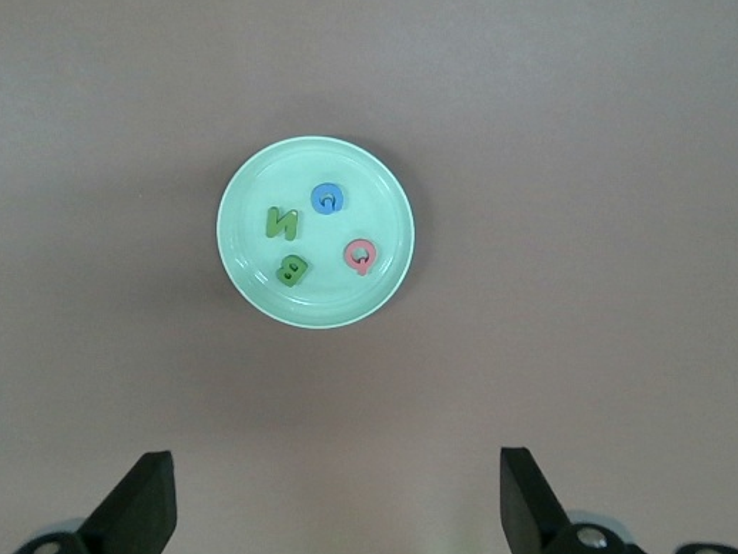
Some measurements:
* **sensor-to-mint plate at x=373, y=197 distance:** 560 mm.
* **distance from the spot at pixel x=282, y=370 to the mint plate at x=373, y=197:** 224 mm.
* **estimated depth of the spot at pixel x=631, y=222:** 565 mm.
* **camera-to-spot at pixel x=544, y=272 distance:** 584 mm.
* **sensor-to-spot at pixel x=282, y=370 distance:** 629 mm.
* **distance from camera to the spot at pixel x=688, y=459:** 648 mm.
